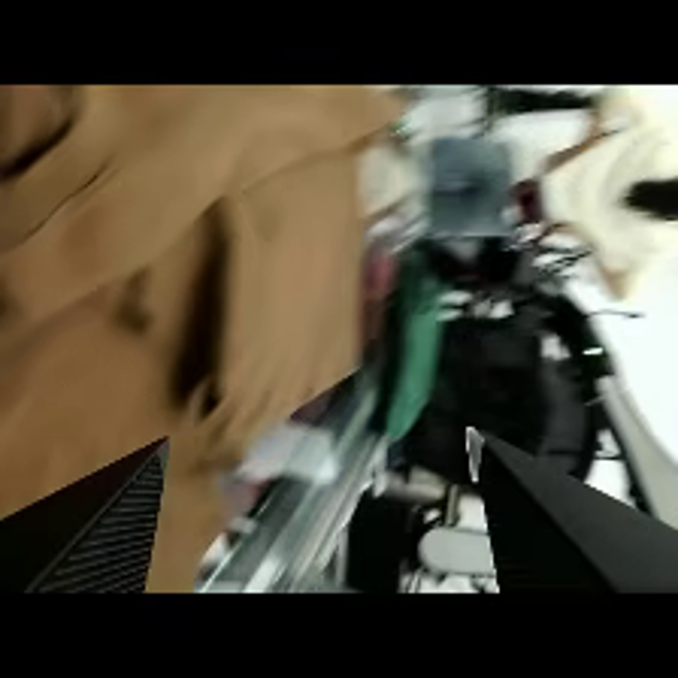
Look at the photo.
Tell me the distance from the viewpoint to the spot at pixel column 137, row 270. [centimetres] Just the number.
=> 36.6
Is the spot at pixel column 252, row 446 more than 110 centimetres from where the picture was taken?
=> No
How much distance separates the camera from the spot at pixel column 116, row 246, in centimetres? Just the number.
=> 33.6
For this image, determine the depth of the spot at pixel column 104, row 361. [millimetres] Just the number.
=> 352
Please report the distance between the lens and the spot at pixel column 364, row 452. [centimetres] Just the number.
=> 100.4
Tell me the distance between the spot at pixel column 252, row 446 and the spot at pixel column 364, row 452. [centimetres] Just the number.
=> 45.8
